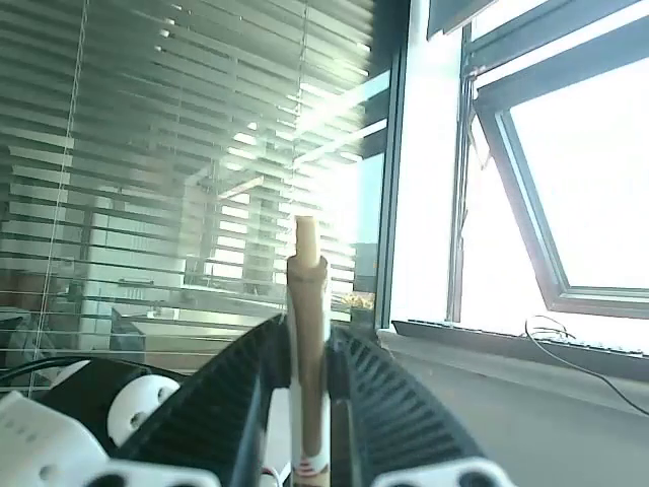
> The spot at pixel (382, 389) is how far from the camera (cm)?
approximately 9.8 cm
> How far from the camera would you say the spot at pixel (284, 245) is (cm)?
approximately 71.9 cm
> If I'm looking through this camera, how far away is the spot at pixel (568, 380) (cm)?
approximately 46.3 cm
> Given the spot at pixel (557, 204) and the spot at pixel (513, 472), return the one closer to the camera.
the spot at pixel (513, 472)
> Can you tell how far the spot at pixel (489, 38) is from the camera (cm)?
approximately 86.8 cm
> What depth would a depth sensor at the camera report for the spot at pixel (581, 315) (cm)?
approximately 90.7 cm
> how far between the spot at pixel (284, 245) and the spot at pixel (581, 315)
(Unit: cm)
approximately 61.2 cm
